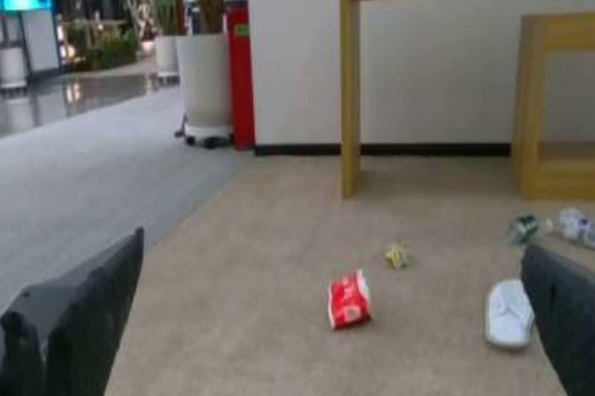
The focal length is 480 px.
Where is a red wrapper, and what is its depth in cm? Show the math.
Location: (347, 306)
Edge pixels: (327, 305), (368, 295)
Size in the image = √((368 − 327)² + (305 − 295)²) = 42 px
True size ≈ 9.4 cm
Distance = focal length × true size / size in the image = 480 × 9.4 / 42 = 107.4 cm
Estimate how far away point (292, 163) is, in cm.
235.0
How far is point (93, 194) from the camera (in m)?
2.101
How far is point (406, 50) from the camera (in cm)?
223.5
